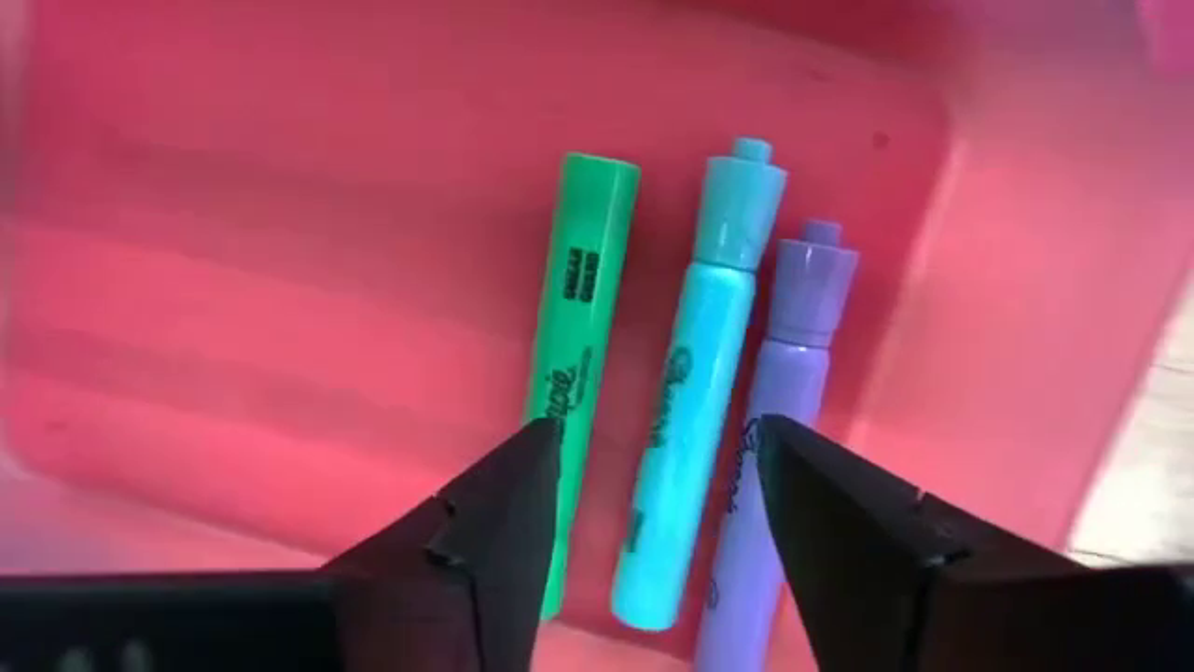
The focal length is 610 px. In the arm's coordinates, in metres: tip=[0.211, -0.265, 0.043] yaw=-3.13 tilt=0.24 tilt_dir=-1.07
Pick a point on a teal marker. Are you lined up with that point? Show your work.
Teal marker: pixel (681, 458)
Going straight down, the gripper lands at: (669, 395)
Error right in the image ≈ 0.003 m
Error up in the image ≈ -0.015 m
Image right, in the arm's axes = (cos(yaw), sin(yaw)) = (cos(-3.13), sin(-3.13)) = (-1.000, -0.012)
Image up, in the arm's axes = (-sin(yaw), cos(yaw)) = (0.012, -1.000)
Move = error right × image right + error up × image up = 0.003 × (-1.000, -0.012) + (-0.015) × (0.012, -1.000) = (-0.003, 0.015) m
New position = tip + move = (0.211, -0.265) + (-0.003, 0.015) = (0.208, -0.250) m
Distance to move = √((-0.003)² + 0.015²) = 0.015 m
Lined up (within 0.02 m)? 0.015 < 0.02, so yes
